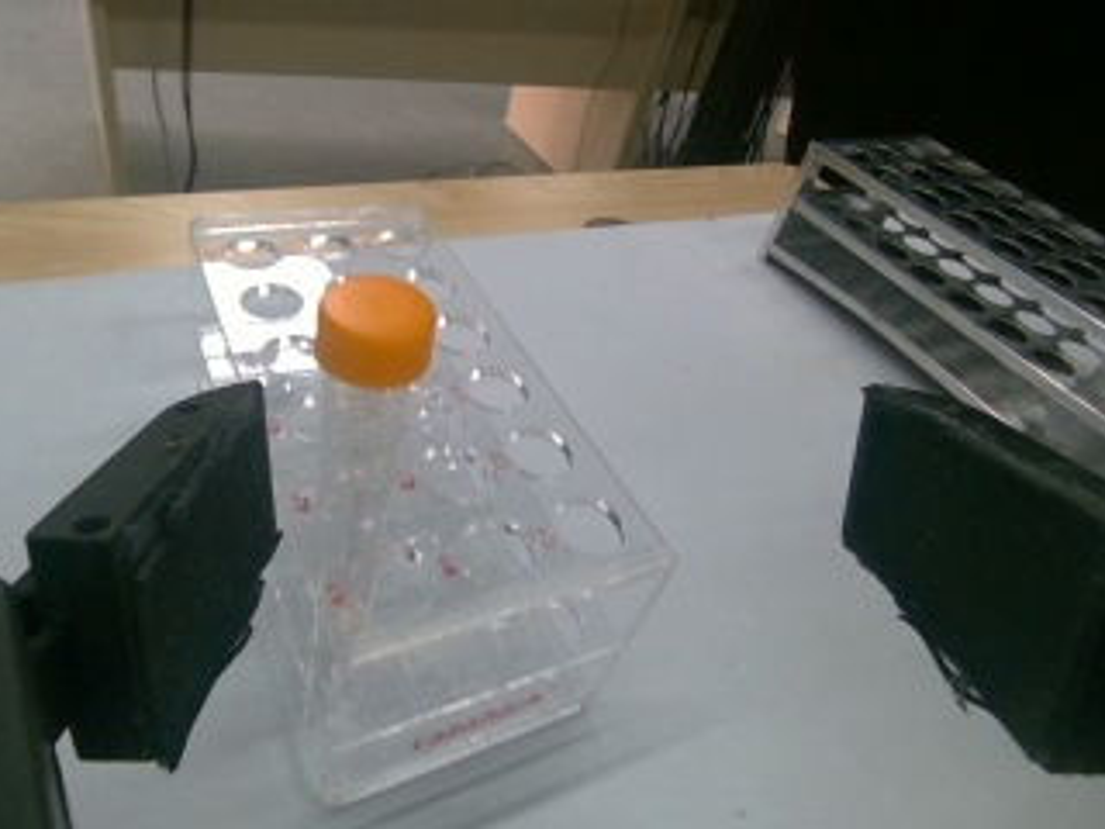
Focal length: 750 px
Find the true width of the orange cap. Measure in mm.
20 millimeters
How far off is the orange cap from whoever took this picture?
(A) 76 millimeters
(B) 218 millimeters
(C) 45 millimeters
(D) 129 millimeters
(D)
